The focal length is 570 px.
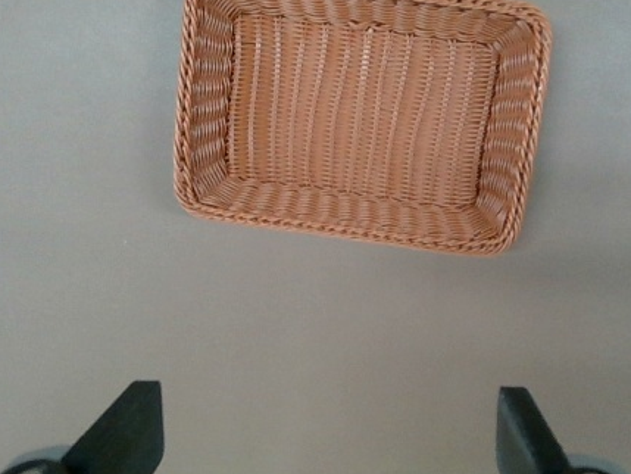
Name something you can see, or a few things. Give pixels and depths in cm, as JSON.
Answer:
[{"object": "brown wicker basket", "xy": [200, 106], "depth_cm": 56.4}]

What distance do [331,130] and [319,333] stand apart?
0.229 metres

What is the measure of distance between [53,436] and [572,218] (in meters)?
0.654

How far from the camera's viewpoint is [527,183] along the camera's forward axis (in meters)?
0.538

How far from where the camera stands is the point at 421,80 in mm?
576

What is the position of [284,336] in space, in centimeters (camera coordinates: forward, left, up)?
(66.2, 3.4, -11.2)

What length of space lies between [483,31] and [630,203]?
0.248 metres

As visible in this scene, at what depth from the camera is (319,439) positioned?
69.0 cm

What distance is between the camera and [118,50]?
1.972ft

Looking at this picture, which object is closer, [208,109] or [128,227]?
[208,109]

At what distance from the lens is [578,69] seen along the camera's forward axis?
561 mm

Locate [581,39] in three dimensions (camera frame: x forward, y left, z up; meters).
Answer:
(0.554, -0.275, 0.204)

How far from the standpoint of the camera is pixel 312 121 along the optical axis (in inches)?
23.50

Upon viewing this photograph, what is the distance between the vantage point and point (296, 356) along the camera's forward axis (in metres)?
0.667

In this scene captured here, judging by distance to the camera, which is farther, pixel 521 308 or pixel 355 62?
pixel 521 308

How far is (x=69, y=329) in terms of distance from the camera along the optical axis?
68.3 cm

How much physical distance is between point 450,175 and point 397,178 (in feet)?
0.186

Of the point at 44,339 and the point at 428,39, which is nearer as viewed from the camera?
the point at 428,39
